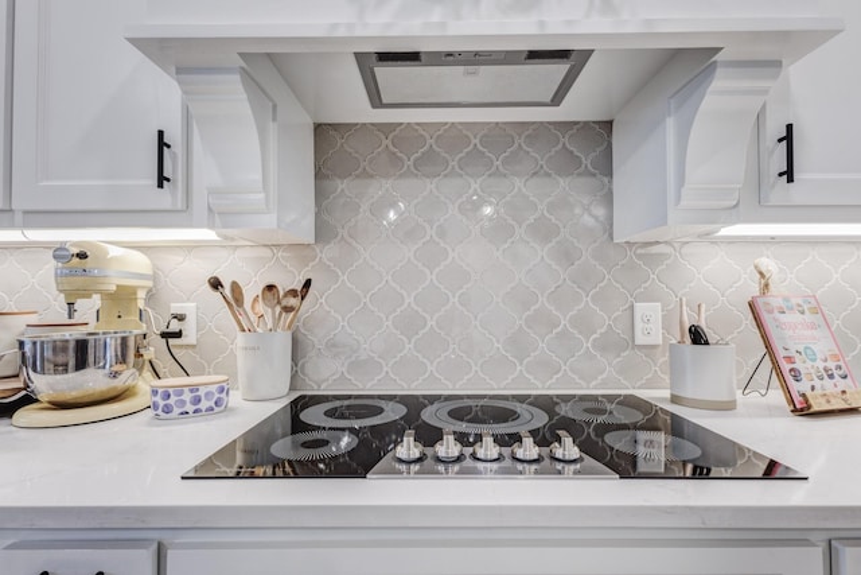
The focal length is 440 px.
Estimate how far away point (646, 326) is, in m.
1.26
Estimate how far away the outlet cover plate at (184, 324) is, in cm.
127.5
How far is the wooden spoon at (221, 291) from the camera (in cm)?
113.5
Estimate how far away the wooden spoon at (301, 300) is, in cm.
118.0
